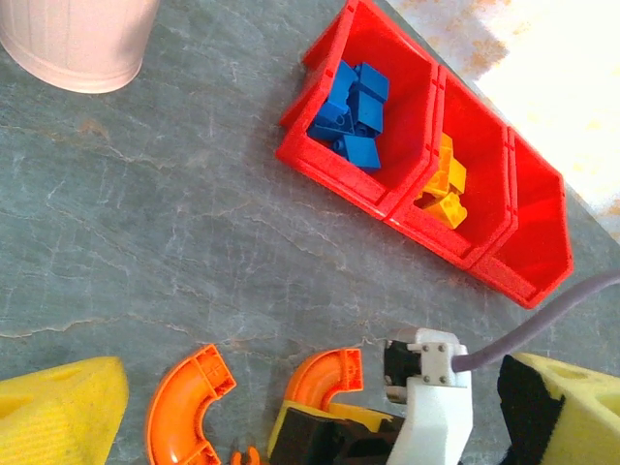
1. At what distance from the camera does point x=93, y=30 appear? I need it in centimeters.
22.1 cm.
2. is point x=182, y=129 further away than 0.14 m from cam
Yes.
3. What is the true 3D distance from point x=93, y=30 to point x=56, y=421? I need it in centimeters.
22.9 cm.
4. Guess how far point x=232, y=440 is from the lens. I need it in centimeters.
25.5 cm.
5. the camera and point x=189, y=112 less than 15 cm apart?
No.
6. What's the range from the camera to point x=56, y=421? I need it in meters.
0.072 m.
